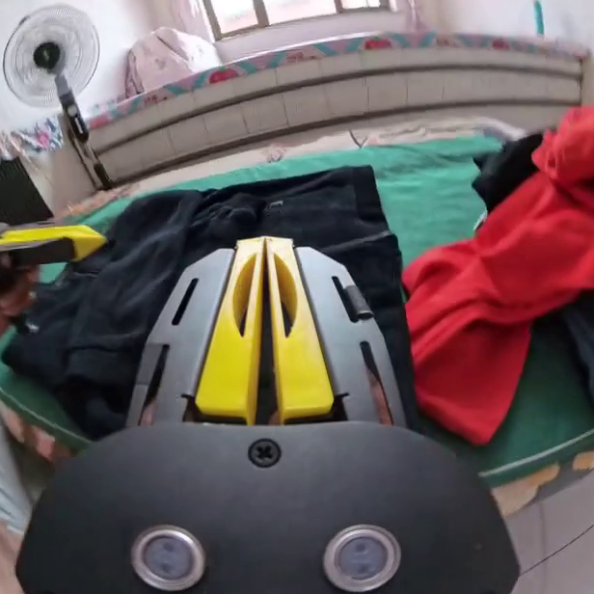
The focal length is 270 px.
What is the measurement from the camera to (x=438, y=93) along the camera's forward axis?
49.84 inches

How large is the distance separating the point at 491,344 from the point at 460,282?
0.086 metres

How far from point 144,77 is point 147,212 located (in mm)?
2474

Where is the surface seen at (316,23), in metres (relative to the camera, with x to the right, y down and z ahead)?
(0.342, -3.361, 2.265)

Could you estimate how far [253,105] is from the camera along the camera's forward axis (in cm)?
133.1

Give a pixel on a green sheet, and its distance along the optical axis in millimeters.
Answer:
[435, 183], 570 millimeters

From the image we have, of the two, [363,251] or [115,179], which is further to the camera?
[115,179]

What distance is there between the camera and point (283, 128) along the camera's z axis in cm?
144.5

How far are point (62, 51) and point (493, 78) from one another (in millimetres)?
2641

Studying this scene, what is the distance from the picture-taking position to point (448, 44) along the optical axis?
3.363 feet

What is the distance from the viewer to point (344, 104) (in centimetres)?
134.3

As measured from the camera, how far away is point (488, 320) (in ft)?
0.877

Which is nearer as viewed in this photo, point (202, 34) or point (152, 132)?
point (152, 132)

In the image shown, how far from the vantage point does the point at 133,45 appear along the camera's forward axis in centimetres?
173.1

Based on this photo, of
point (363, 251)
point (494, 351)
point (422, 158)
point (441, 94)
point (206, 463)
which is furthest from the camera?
point (441, 94)

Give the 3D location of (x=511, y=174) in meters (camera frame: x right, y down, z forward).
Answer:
(0.355, -0.178, 0.332)

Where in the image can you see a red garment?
(541,241)

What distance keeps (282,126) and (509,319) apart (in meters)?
1.625

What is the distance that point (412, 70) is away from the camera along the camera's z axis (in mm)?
1171

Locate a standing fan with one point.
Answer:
[51, 43]
